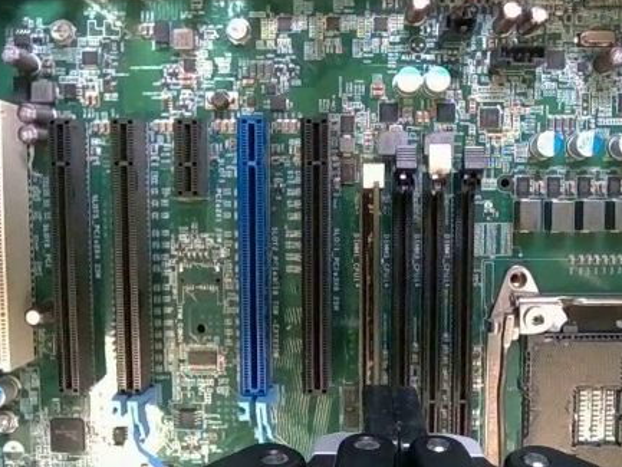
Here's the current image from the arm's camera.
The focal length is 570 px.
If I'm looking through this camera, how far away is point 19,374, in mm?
roughly 201 millimetres
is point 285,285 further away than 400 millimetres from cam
no
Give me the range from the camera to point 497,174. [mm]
roughly 188 millimetres
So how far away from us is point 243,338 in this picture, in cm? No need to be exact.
roughly 19 centimetres
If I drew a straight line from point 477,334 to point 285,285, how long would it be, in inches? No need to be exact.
roughly 3 inches
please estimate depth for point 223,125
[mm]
roughly 193 millimetres
